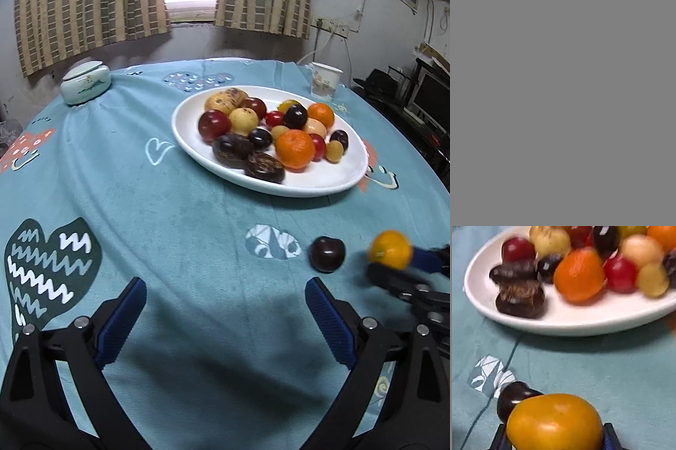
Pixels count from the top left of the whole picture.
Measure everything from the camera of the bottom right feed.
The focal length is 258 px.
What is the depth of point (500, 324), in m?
0.229
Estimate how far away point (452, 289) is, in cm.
30.2
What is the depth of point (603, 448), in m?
0.106
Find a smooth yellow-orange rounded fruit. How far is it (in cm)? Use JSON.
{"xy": [554, 431], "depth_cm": 9.7}
